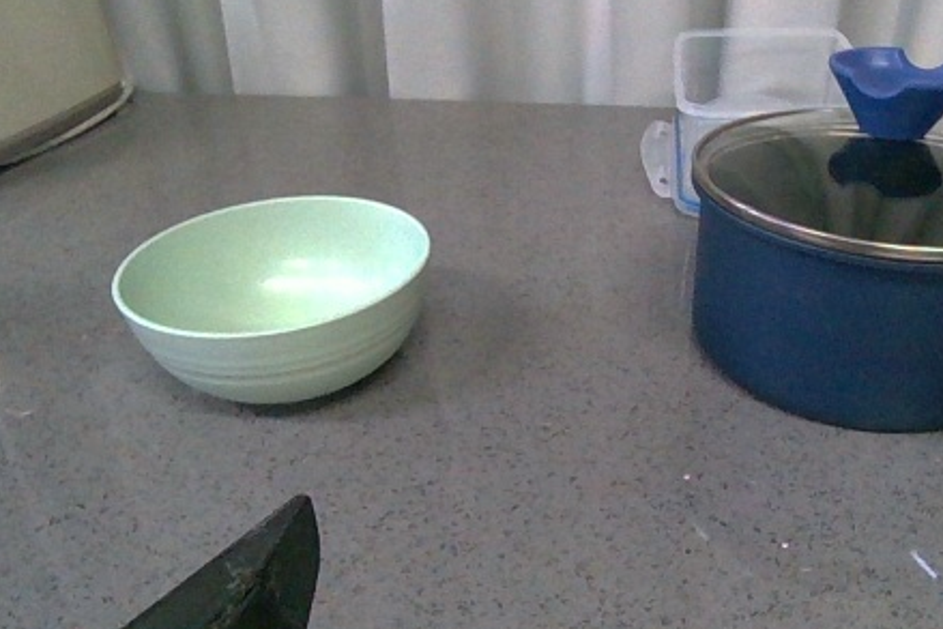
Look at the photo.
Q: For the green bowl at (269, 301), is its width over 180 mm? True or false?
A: false
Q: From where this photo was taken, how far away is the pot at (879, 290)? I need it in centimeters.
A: 32.9 cm or so.
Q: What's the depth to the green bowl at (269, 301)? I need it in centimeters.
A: Close to 43.9 cm.
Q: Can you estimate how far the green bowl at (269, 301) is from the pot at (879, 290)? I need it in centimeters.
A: 29.7 cm or so.
